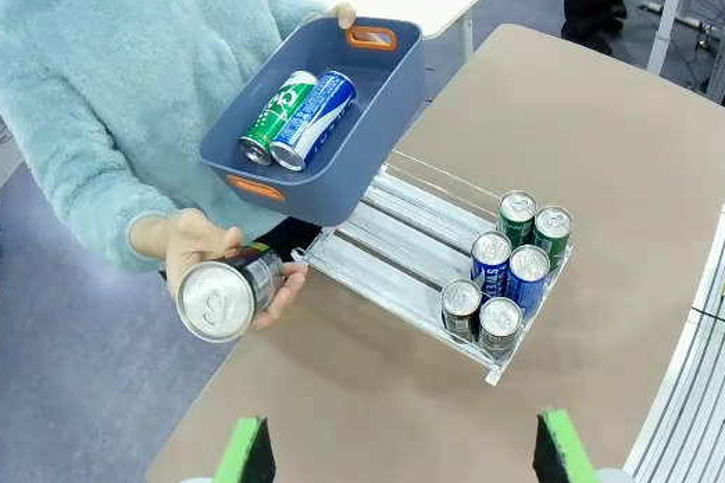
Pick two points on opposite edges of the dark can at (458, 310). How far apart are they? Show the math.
Real span ≈ 4.5 cm
Opposite edges: (442, 310), (478, 310)
Span in the image = 478 - 442 = 36 px
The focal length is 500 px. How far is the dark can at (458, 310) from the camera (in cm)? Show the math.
Distance from the camera = focal length × real span / span in the image = 500 × 4.5 / 36 = 62.5 cm
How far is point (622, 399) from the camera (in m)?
0.66
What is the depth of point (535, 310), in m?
0.70
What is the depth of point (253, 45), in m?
0.67
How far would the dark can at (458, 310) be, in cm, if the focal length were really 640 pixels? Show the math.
Distance from the camera = focal length × real span / span in the image = 640 × 4.5 / 36 = 80.0 cm
